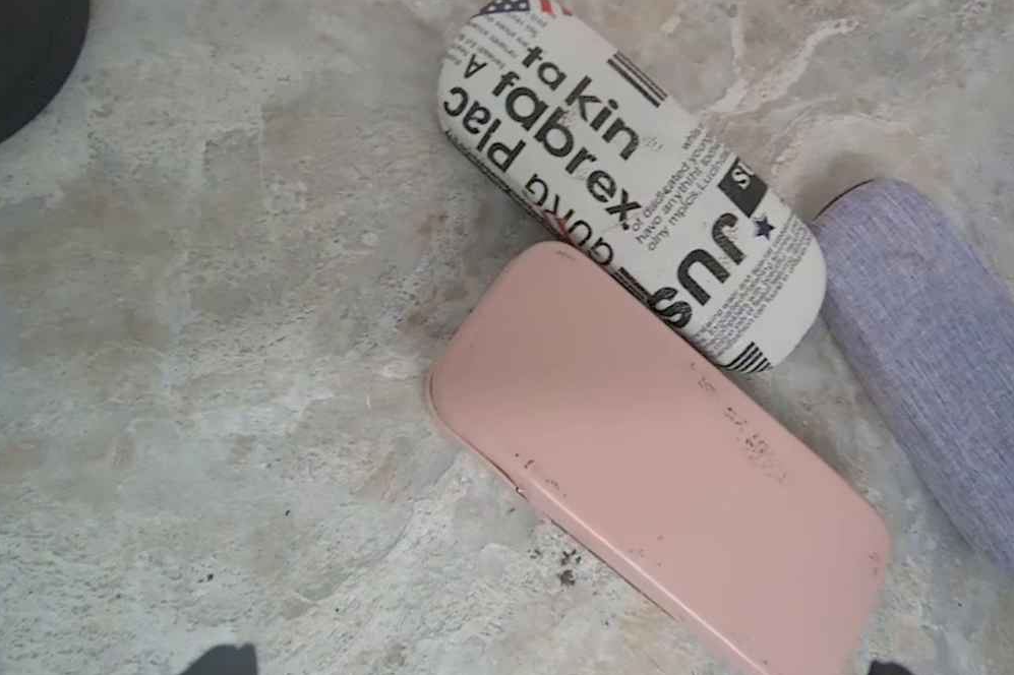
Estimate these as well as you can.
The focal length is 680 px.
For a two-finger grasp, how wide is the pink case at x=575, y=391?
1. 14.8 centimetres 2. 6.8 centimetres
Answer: 2. 6.8 centimetres
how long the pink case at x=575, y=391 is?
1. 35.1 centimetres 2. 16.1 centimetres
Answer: 2. 16.1 centimetres
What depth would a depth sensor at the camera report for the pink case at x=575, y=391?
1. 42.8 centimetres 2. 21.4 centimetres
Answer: 2. 21.4 centimetres
